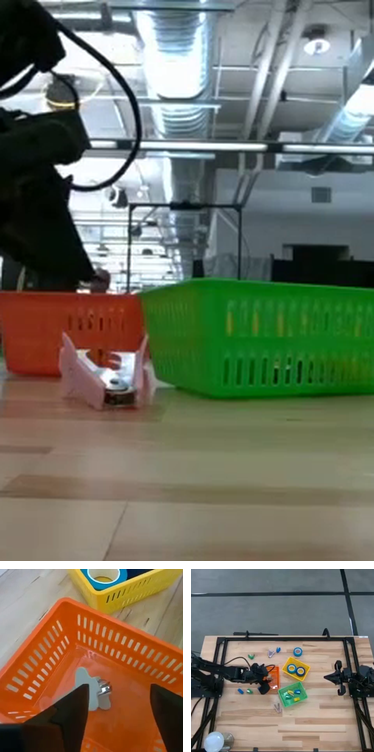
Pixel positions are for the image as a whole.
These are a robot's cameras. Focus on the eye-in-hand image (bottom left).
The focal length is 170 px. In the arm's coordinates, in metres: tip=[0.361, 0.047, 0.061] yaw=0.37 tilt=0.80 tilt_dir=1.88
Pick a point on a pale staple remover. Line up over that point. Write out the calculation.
Pale staple remover: at (93, 692)
Going straight down, the gripper lands at: (111, 708)
Gap right in the image ≈ -0.019 m
Gap up in the image ≈ 0.005 m
Image right, in the arm's axes = (cos(yaw), sin(yaw)) = (cos(0.37), sin(0.37)) = (0.932, 0.362)
Image up, in the arm's axes = (-sin(yaw), cos(yaw)) = (-0.362, 0.932)
Move = gap right * image right + gap up * image up = -0.019 * (0.932, 0.362) + 0.005 * (-0.362, 0.932) = (-0.020, -0.002) m
Target = tip + move = (0.361, 0.047) + (-0.020, -0.002) = (0.341, 0.045) m
Length of the move = sqrt((-0.020)^2 + (-0.002)^2) = 0.02010 m
Lined up before moving (within 0.02 m)? 0.02010 >= 0.02, so no
